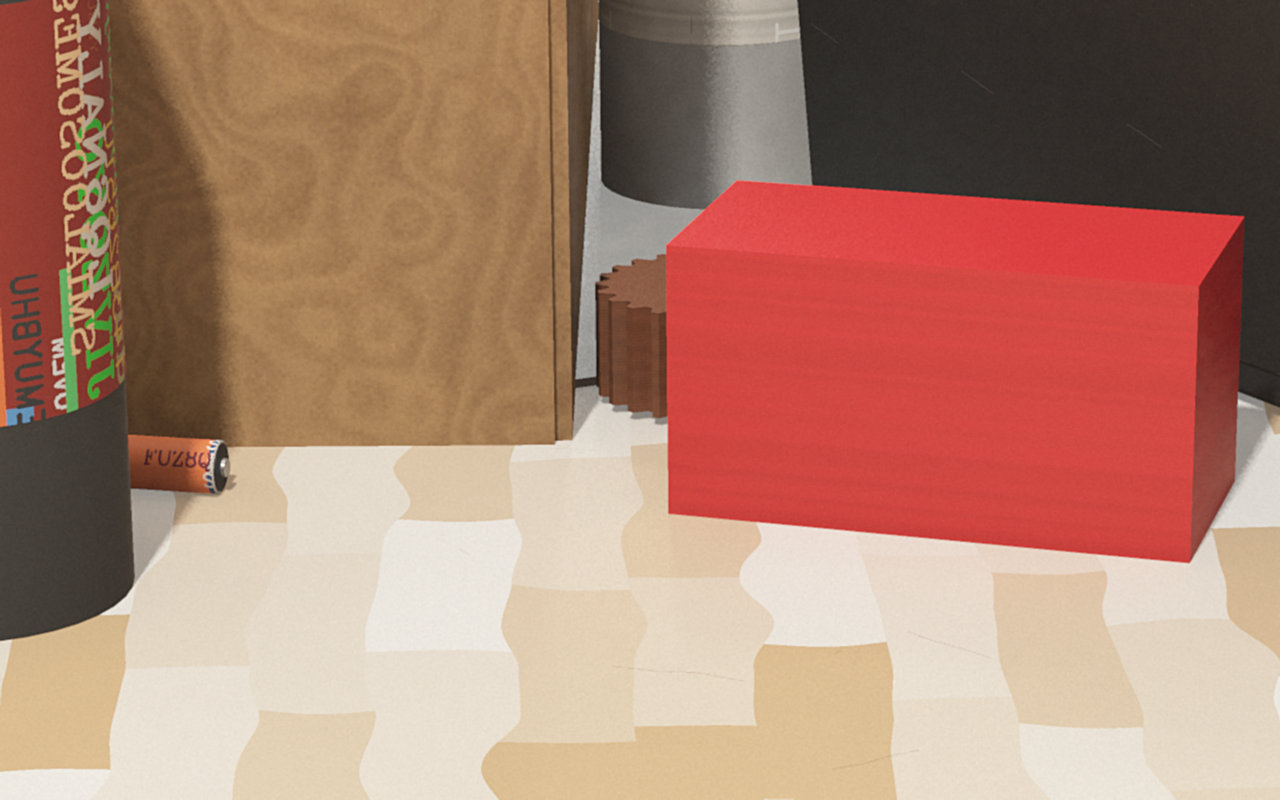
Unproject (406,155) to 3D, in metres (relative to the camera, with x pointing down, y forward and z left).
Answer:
(-0.048, 0.865, 0.046)

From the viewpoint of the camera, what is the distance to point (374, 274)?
872 millimetres

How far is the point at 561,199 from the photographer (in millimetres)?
870

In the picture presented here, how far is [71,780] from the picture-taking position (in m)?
0.721

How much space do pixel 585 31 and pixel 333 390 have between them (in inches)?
7.73

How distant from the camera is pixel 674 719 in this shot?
74.4 cm

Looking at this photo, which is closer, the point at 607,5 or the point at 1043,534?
the point at 1043,534

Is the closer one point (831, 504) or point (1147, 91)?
point (831, 504)

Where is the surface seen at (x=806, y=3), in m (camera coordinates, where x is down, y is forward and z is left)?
(-0.090, 0.997, -0.038)

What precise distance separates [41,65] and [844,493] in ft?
0.580

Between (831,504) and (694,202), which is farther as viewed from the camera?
(694,202)

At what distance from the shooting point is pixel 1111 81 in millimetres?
909

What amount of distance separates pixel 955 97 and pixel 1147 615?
0.200m

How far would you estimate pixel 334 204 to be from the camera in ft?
2.847

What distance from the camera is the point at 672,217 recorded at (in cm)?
103.6

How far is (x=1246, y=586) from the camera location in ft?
2.633
